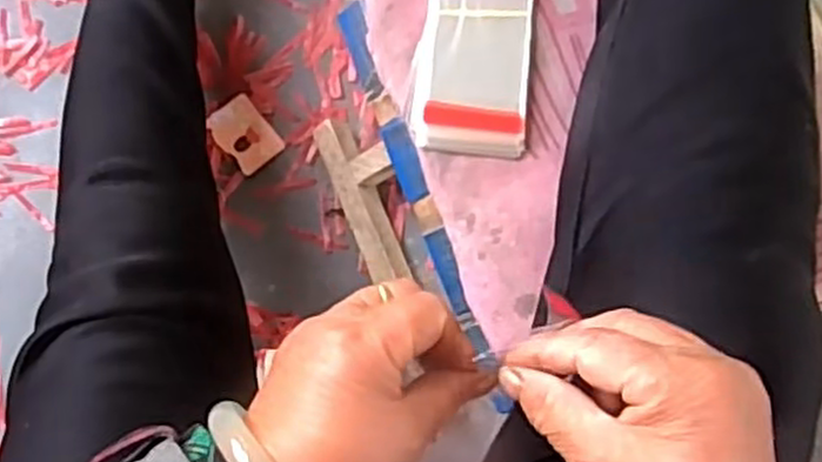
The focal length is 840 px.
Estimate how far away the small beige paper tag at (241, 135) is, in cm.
80.0
